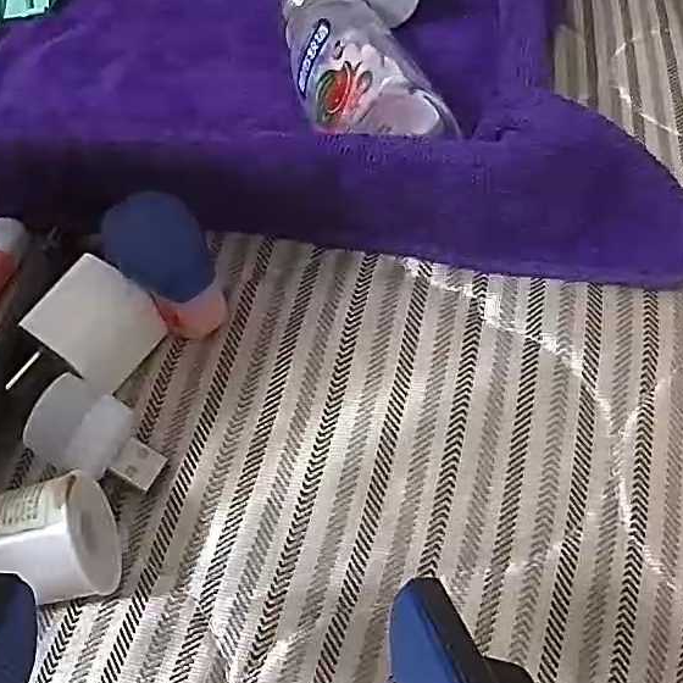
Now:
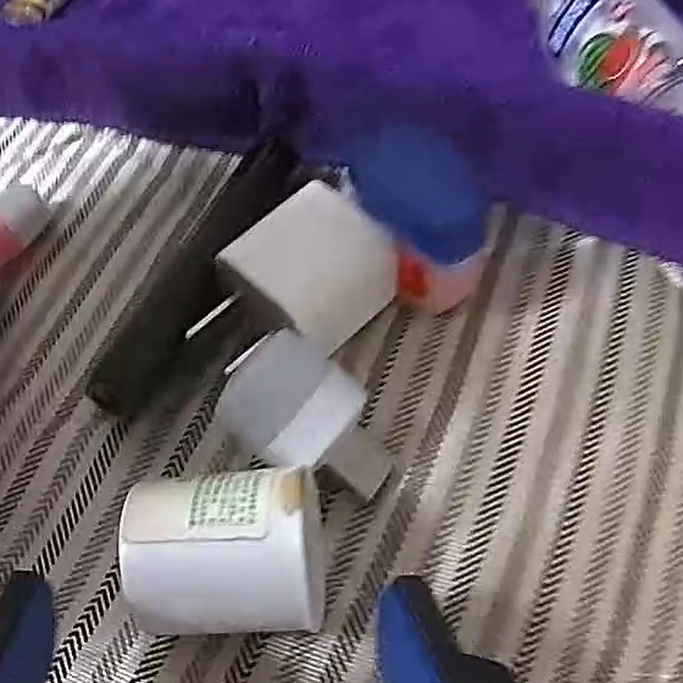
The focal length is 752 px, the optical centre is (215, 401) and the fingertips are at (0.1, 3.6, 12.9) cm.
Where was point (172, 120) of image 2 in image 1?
[9, 208]
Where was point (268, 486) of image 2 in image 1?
[48, 489]
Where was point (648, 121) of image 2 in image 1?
[351, 147]
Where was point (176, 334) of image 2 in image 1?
[1, 389]
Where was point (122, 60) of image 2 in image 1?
out of view
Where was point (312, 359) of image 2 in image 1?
[86, 391]
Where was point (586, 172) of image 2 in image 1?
[308, 200]
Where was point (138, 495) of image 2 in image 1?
out of view
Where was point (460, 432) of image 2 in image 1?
[221, 429]
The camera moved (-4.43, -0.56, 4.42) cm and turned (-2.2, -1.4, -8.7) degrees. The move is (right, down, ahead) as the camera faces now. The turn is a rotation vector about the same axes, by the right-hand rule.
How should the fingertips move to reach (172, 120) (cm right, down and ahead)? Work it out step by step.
Match in image 1: (9, 208)
Lens distortion: too large to triangulate
Estimated depth ≈ 19.7 cm
Right of the camera ≈ -1.2 cm
Down from the camera ≈ -7.7 cm
Offset = (right, down, depth) - fingertips = (-1.2, -7.7, 19.7) - (0.1, 3.6, 12.9) = (-1.3, -11.3, 6.8) cm
Would closing now pinch that exact spot? no
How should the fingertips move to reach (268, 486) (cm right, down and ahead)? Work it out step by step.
Match in image 1: (48, 489)
Lens distortion: small
With the camera's turn undone = (48, 489) rotated by (2.2, 1.4, 8.7) degrees = (59, 435)
Parallax in x = 59 - 268 = -209 px
Pixels from centre = 59 - 215 = -156 px
Depth = (focal length · move right - pixels from centre · move ahead) / parallax = (752 · (-4.43) - (-156) · 4.42) / (-209) = (-3331.36 - (-689.52)) / (-209) = -2641.84 / (-209) = 12.6 cm
Right of the camera = (x - centre x) · depth / focal length = (268 - 215) · 12.6 / 752 = 0.9 cm
Down from the camera = (y - centre y) · depth / focal length = (486 - 401) · 12.6 / 752 = 1.4 cm
Offset = (right, down, depth) - fingertips = (0.9, 1.4, 12.6) - (0.1, 3.6, 12.9) = (0.8, -2.2, -0.3) cm
Would closing now pinch that exact spot? no
